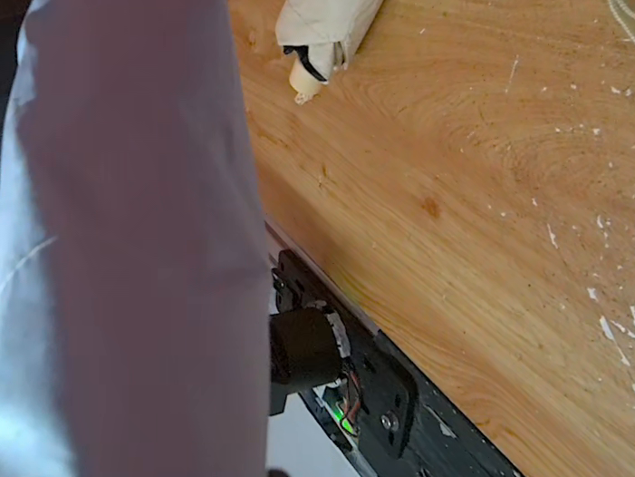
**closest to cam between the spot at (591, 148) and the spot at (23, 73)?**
the spot at (23, 73)

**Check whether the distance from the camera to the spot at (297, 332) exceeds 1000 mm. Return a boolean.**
false

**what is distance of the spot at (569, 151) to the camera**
about 347 mm

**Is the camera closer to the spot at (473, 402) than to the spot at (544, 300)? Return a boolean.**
false

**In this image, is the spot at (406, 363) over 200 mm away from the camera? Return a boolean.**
true

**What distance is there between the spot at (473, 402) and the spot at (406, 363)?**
about 66 mm

